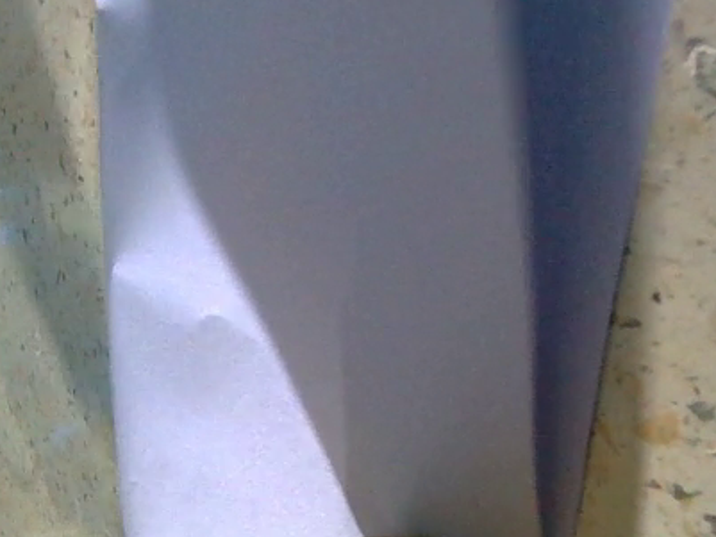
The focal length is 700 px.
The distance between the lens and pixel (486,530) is 79mm.
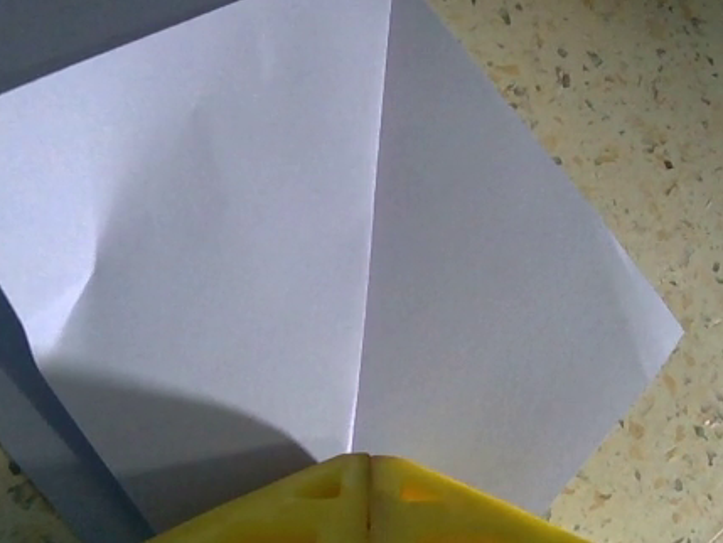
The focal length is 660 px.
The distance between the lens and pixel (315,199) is 103mm.
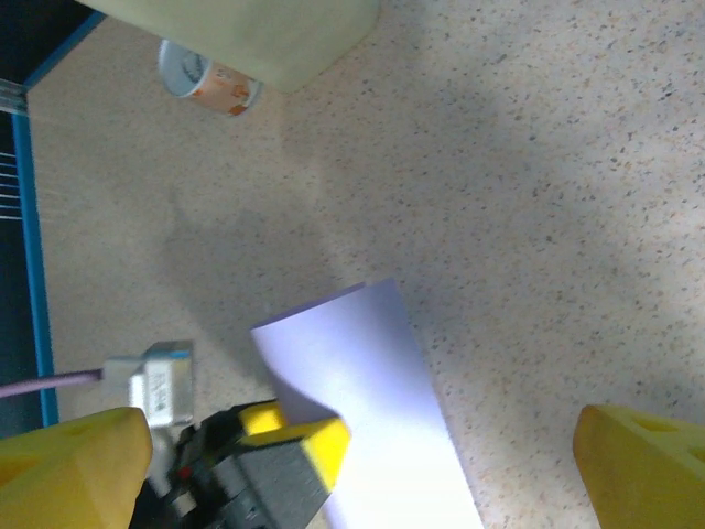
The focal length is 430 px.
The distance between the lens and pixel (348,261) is 362mm.
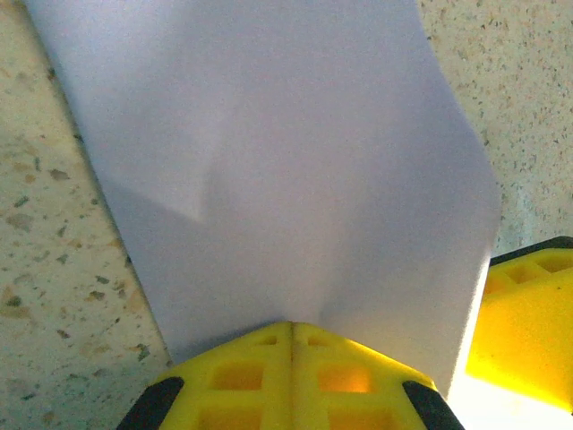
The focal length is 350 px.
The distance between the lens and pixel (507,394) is 174mm.
